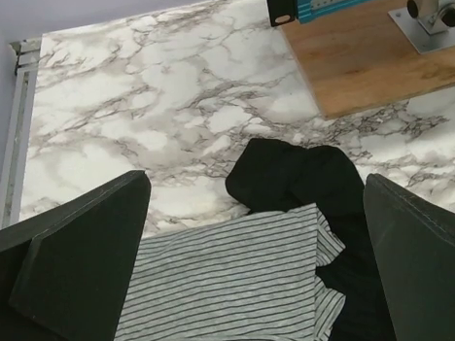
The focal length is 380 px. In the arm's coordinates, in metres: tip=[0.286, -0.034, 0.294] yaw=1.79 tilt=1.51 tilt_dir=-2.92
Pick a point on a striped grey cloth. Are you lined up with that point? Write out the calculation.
Striped grey cloth: pixel (227, 293)
Going straight down, the gripper lands at: (265, 315)
Offset right in the image ~ -0.037 m
Offset up in the image ~ 0.019 m
Image right, in the arm's axes = (cos(yaw), sin(yaw)) = (cos(1.79), sin(1.79)) = (-0.217, 0.976)
Image up, in the arm's axes = (-sin(yaw), cos(yaw)) = (-0.976, -0.217)
Move = offset right * image right + offset up * image up = -0.037 * (-0.217, 0.976) + 0.019 * (-0.976, -0.217) = (-0.011, -0.040) m
New position = tip + move = (0.286, -0.034) + (-0.011, -0.040) = (0.275, -0.074) m
Length of the move = sqrt((-0.011)**2 + (-0.040)**2) = 0.041 m
Lined up (within 0.02 m)? 0.041 >= 0.02, so no
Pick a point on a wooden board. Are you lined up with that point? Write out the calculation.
Wooden board: pixel (361, 63)
Going straight down, the gripper lands at: (265, 315)
Offset right in the image ~ 0.138 m
Offset up in the image ~ 0.334 m
Image right, in the arm's axes = (cos(yaw), sin(yaw)) = (cos(1.79), sin(1.79)) = (-0.217, 0.976)
Image up, in the arm's axes = (-sin(yaw), cos(yaw)) = (-0.976, -0.217)
Move = offset right * image right + offset up * image up = 0.138 * (-0.217, 0.976) + 0.334 * (-0.976, -0.217) = (-0.356, 0.062) m
New position = tip + move = (0.286, -0.034) + (-0.356, 0.062) = (-0.070, 0.028) m
Length of the move = sqrt((-0.356)**2 + 0.062**2) = 0.361 m
Lined up (within 0.02 m)? 0.361 >= 0.02, so no
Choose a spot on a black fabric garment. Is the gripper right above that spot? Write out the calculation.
Black fabric garment: pixel (278, 175)
Going straight down, the gripper lands at: (265, 315)
Offset right in the image ~ 0.015 m
Offset up in the image ~ 0.146 m
Image right, in the arm's axes = (cos(yaw), sin(yaw)) = (cos(1.79), sin(1.79)) = (-0.217, 0.976)
Image up, in the arm's axes = (-sin(yaw), cos(yaw)) = (-0.976, -0.217)
Move = offset right * image right + offset up * image up = 0.015 * (-0.217, 0.976) + 0.146 * (-0.976, -0.217) = (-0.146, -0.017) m
New position = tip + move = (0.286, -0.034) + (-0.146, -0.017) = (0.140, -0.051) m
Length of the move = sqrt((-0.146)**2 + (-0.017)**2) = 0.147 m
Lined up (within 0.02 m)? 0.147 >= 0.02, so no
